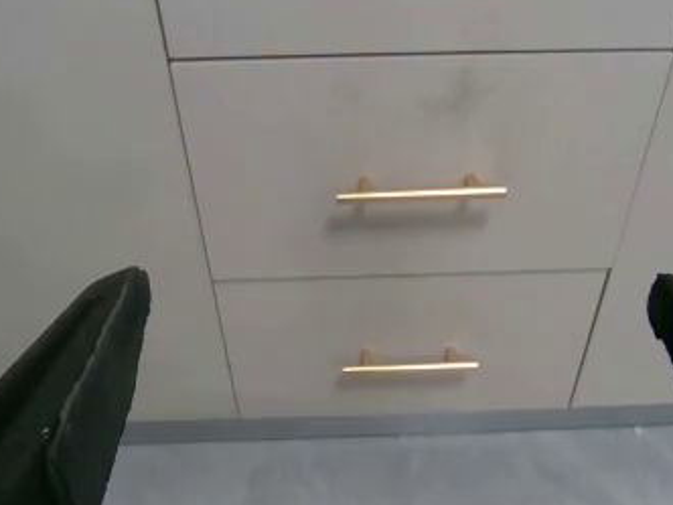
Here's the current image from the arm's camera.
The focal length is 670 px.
please estimate depth for the drawer at (513, 319)
=> 75.5cm
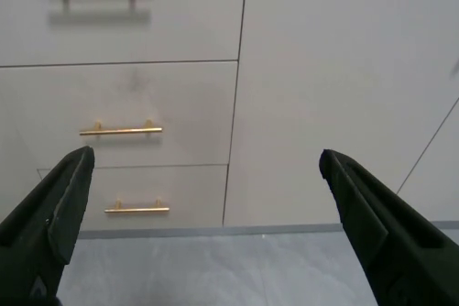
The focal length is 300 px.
please estimate depth for the handle at (157, 209)
=> 73.2cm
